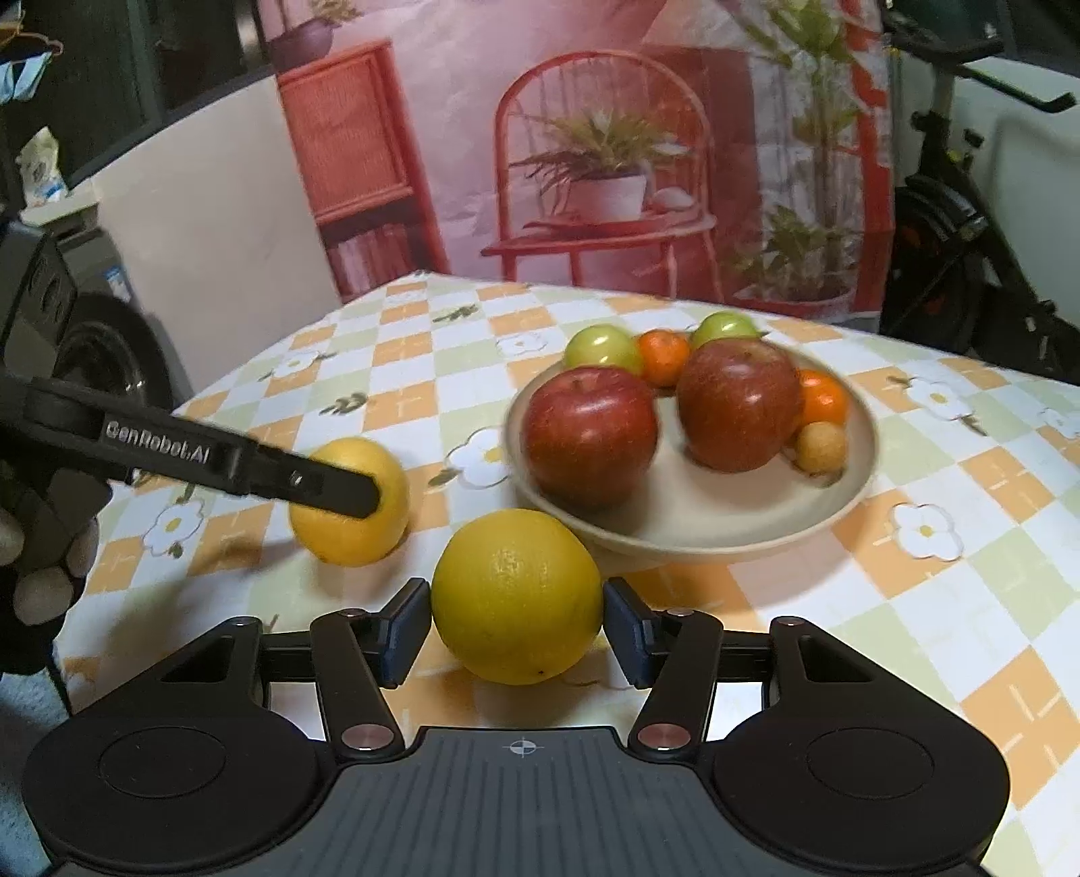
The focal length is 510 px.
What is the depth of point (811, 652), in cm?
7.6
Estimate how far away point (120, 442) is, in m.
0.114
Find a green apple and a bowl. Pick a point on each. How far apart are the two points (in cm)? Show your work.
Green apple: at (598, 345), depth ≈ 27.4 cm
Bowl: at (688, 510), depth ≈ 22.1 cm
Offset in the image plane ≈ 9.4 cm
Depth offset = 27.4 - 22.1 = 5.3 cm
Straight-line distance = √(offset in the image plane² + depth offset²) = √(9.4² + 5.3²) = 10.8 cm
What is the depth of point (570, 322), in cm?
42.6
